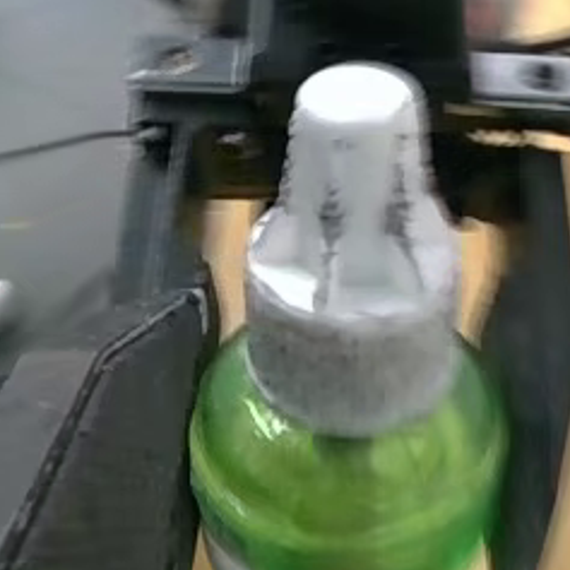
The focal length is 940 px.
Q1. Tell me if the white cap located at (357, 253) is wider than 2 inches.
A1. No.

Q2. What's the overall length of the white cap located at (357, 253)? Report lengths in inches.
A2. 1.7 inches.

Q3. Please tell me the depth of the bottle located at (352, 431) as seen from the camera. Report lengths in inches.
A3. 4.2 inches.

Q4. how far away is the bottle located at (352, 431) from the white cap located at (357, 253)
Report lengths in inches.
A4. 0.9 inches.

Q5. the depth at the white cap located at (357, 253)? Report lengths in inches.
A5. 3.9 inches.

